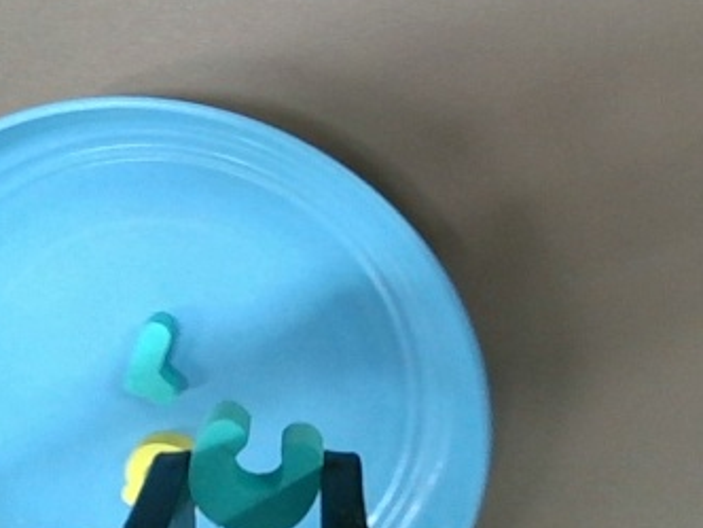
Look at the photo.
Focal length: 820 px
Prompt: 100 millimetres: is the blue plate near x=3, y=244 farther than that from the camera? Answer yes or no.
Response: Yes

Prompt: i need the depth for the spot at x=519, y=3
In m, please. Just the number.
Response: 0.224

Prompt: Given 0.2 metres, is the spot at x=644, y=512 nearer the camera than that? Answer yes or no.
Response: No

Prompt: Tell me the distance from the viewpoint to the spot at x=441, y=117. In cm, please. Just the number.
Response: 23.4

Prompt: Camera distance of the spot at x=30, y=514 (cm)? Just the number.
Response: 26.8

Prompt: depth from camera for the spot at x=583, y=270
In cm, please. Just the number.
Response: 24.9

